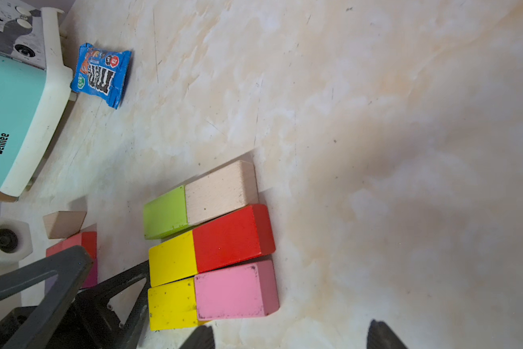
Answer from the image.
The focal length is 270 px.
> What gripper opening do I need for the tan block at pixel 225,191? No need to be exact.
approximately 3 cm
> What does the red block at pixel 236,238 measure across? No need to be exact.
approximately 3 cm
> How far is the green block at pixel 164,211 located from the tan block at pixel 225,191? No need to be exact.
approximately 7 cm
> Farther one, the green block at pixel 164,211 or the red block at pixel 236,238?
the green block
